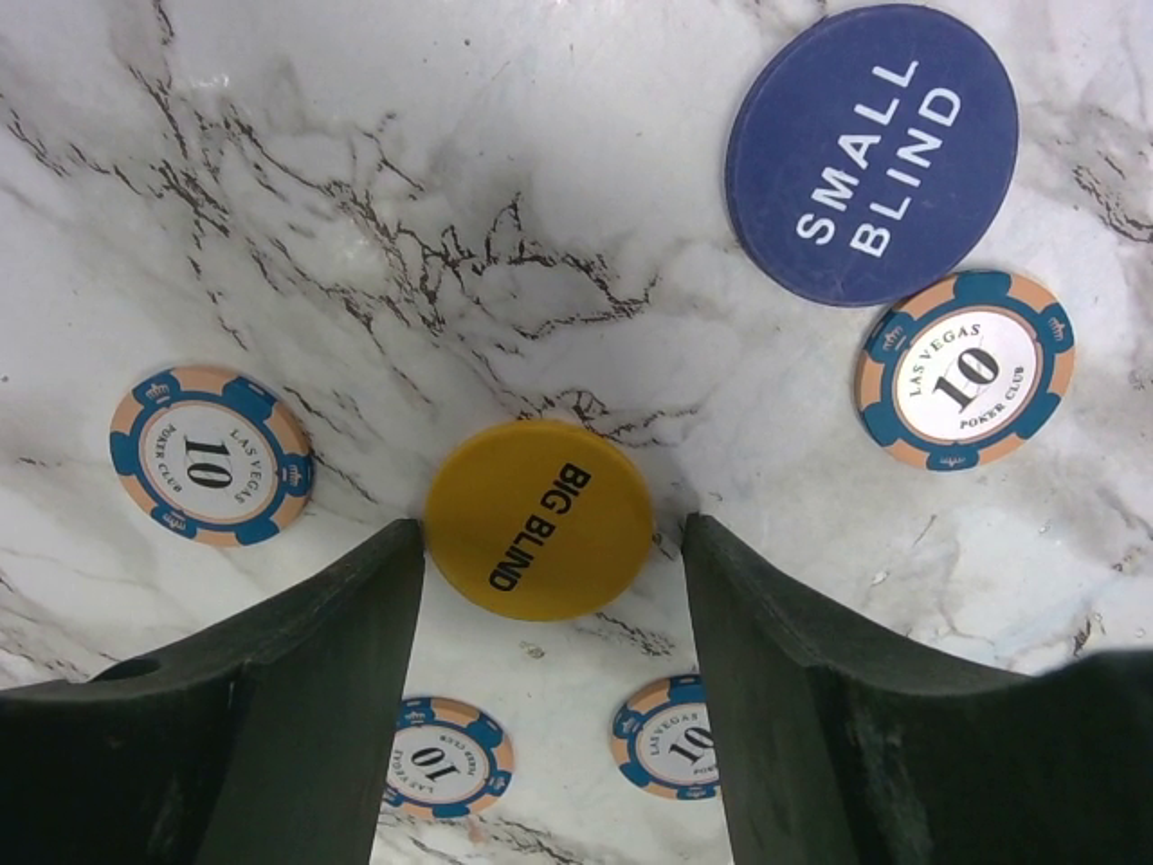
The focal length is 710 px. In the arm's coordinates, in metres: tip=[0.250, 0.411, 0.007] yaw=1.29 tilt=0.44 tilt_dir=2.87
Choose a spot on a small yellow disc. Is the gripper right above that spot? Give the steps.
Small yellow disc: pixel (537, 512)
Where the gripper would land: (552, 529)
Error right in the image ≈ -0.002 m
Error up in the image ≈ 0.008 m
Image right, in the arm's axes = (cos(yaw), sin(yaw)) = (cos(1.29), sin(1.29)) = (0.277, 0.961)
Image up, in the arm's axes = (-sin(yaw), cos(yaw)) = (-0.961, 0.277)
Move = error right × image right + error up × image up = -0.002 × (0.277, 0.961) + 0.008 × (-0.961, 0.277) = (-0.008, 0.000) m
Target = tip + move = (0.250, 0.411) + (-0.008, 0.000) = (0.242, 0.411) m
Distance to move = √((-0.008)² + 0.000²) = 0.008 m
Lined up (within 0.02 m)? 0.008 < 0.02, so yes
